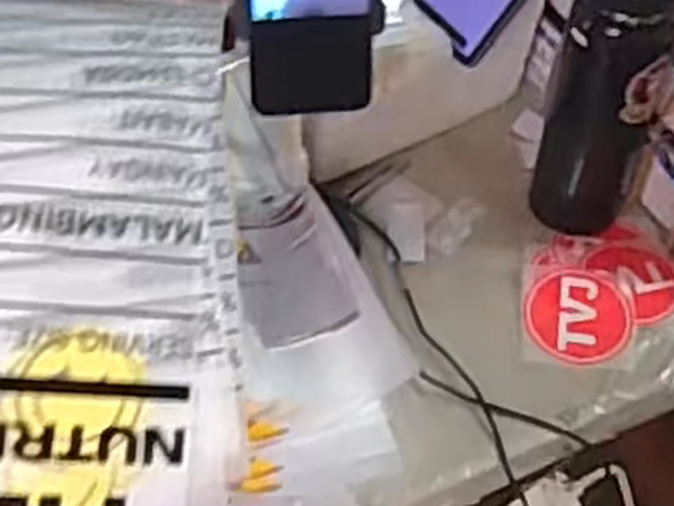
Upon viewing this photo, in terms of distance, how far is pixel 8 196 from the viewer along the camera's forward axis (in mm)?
548

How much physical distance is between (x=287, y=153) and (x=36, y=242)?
24.8cm

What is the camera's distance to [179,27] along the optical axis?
612mm

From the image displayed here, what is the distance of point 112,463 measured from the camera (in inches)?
20.87

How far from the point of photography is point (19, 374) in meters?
0.529

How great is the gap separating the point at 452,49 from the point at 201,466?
0.461m

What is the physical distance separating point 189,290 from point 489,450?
0.291 meters

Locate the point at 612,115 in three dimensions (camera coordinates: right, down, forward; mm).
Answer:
(210, -104, 765)

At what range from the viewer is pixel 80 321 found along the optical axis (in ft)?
1.779

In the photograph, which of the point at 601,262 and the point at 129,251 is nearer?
the point at 129,251

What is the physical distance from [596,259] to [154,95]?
42.7 centimetres

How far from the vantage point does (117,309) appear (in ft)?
1.807

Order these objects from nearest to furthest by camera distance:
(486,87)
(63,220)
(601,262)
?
(63,220), (601,262), (486,87)

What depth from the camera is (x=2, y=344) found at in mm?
530

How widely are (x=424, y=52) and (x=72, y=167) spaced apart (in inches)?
15.26

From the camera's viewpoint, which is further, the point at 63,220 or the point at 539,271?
the point at 539,271

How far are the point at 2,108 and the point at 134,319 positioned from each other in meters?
0.140

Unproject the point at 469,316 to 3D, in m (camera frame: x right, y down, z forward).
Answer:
(0.106, 0.050, 0.823)

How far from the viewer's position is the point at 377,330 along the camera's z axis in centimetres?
68.0

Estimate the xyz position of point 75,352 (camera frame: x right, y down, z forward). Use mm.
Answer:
(-133, 50, 537)

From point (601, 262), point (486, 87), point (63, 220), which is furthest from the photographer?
point (486, 87)

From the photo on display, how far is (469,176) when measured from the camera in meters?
0.925

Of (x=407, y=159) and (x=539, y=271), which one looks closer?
(x=539, y=271)
